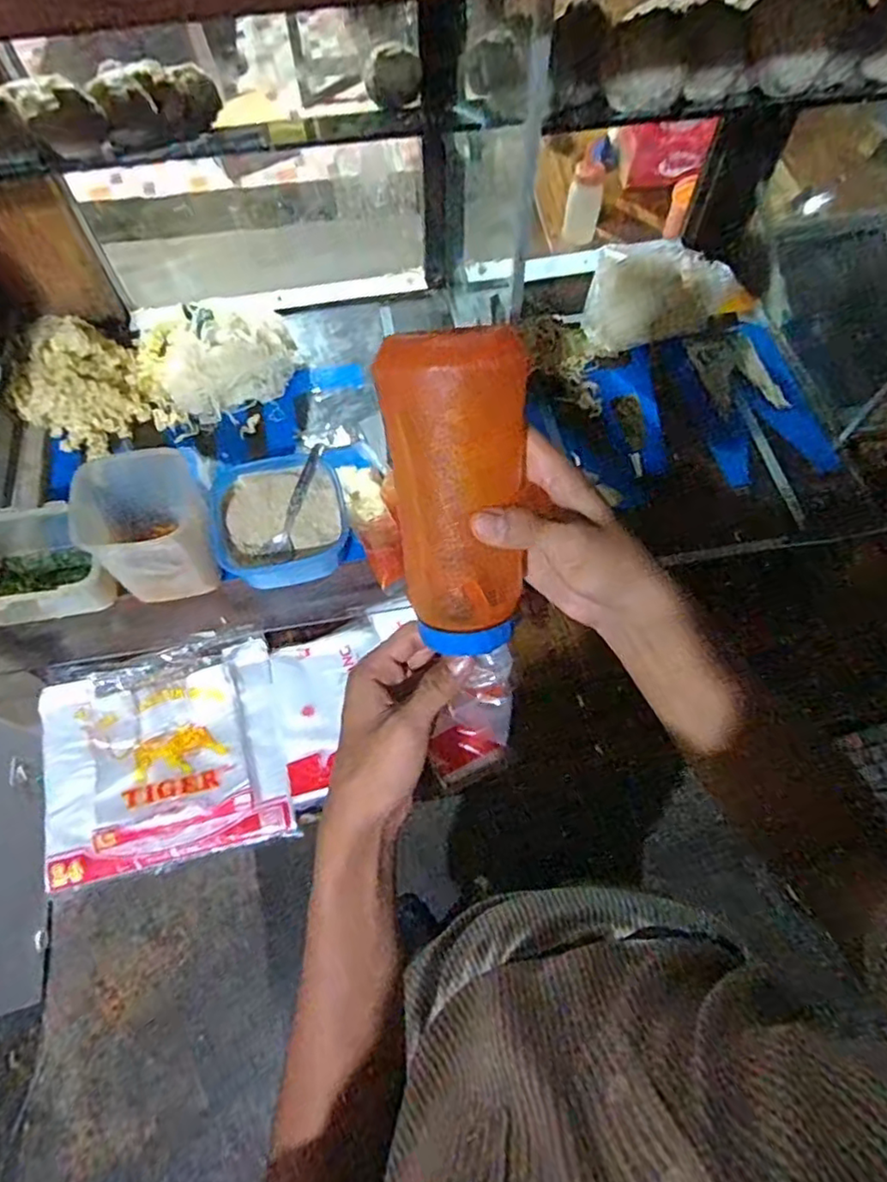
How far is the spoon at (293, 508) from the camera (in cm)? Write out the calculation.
Edge pixels: (322, 445), (271, 557)
Actual size across the view ≈ 11.6 cm
Size in the image = √((322 - 271)² + (557 - 445)²) = 123 px
Focal length ≈ 640 px
Depth = focal length · actual size / size in the image = 640 · 11.6 / 123 = 60.4 cm
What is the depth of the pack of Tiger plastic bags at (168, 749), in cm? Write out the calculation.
Edge pixels: (44, 794), (281, 733)
Actual size across the view ≈ 25.7 cm
Size in the image = √((281 - 44)² + (794 - 733)²) = 245 px
Depth = focal length · actual size / size in the image = 640 · 25.7 / 245 = 67.1 cm
